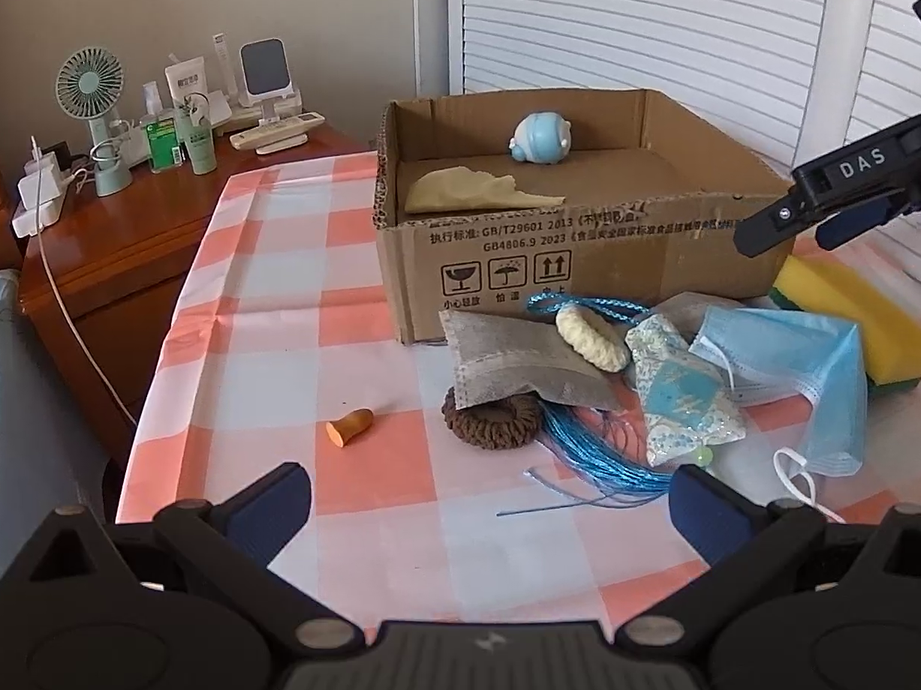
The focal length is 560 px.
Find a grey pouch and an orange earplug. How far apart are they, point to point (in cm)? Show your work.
Grey pouch: pixel (502, 355), depth ≈ 26.3 cm
Orange earplug: pixel (347, 427), depth ≈ 25.5 cm
Difference in the image plane ≈ 8.0 cm
Depth difference = 26.3 - 25.5 = 0.8 cm
Straight-line distance = √(difference in the image plane² + depth difference²) = √(8.0² + 0.8²) = 8.0 cm
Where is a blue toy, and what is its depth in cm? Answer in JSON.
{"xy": [543, 135], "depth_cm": 43.9}
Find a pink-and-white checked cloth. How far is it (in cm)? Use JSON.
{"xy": [281, 338], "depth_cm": 31.1}
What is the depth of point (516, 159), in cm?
46.5
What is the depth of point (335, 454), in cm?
25.2
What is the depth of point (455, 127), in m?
0.47
